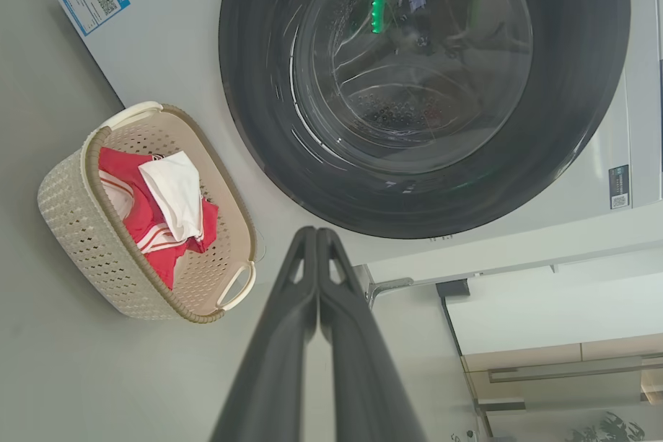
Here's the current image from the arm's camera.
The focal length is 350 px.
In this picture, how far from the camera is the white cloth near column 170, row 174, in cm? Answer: Roughly 48.5 centimetres from the viewpoint.
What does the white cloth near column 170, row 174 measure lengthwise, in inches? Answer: I'd guess 5.1 inches.
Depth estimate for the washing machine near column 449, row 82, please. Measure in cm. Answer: 48.7 centimetres.
